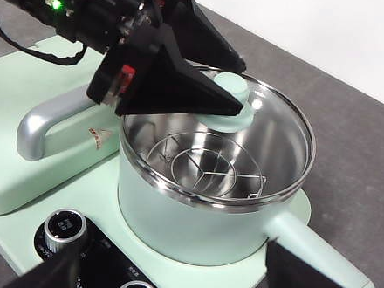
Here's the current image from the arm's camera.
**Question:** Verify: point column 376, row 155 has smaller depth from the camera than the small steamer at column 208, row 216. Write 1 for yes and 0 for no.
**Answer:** 0

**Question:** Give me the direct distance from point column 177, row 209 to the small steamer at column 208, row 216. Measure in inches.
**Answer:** approx 0.9 inches

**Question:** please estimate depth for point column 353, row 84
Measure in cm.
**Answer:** It's roughly 68.4 centimetres from the lens.

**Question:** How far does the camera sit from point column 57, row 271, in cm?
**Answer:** Around 9.9 centimetres.

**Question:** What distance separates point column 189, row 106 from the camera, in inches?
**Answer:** Estimated at 10.8 inches.

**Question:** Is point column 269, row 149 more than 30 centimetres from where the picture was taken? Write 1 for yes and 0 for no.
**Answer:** 1

